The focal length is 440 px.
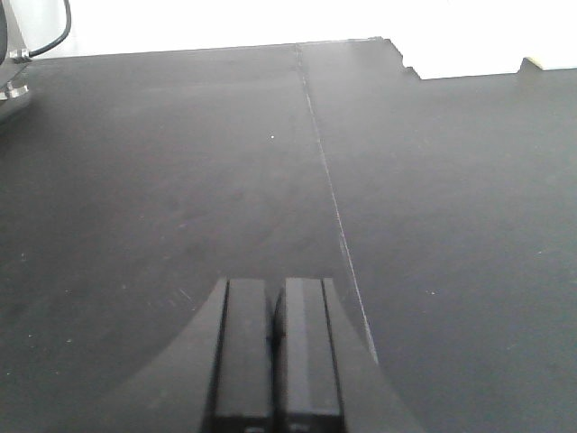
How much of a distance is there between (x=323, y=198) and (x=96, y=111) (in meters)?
0.346

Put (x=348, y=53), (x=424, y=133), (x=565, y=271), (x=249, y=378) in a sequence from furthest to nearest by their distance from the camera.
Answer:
(x=348, y=53) > (x=424, y=133) > (x=565, y=271) > (x=249, y=378)

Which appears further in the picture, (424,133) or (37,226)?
(424,133)

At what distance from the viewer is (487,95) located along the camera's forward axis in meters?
0.538

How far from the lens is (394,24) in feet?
2.555

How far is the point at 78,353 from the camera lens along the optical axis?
268mm

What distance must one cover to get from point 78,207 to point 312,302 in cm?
35.1

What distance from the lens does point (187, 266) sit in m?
0.327

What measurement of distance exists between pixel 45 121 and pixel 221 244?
345 millimetres

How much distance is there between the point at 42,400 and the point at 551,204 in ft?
1.254

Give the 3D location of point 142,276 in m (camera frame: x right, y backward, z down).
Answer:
(-0.097, -0.321, 0.058)

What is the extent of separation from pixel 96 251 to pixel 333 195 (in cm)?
19.9

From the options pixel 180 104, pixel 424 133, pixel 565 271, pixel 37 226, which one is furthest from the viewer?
pixel 180 104

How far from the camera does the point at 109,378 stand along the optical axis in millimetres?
253

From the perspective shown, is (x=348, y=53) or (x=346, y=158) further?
(x=348, y=53)

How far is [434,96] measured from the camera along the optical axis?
1.782 ft

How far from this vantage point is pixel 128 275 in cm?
32.3

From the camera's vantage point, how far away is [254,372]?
8.4 centimetres

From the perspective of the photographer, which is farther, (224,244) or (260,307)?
(224,244)

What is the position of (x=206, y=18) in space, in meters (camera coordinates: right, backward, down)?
(-0.121, -0.760, -0.302)

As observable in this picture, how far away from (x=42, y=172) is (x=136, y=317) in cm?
24.2

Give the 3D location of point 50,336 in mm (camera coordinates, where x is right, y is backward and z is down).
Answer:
(-142, -279, 87)

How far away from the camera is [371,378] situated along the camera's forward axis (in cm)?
8.1
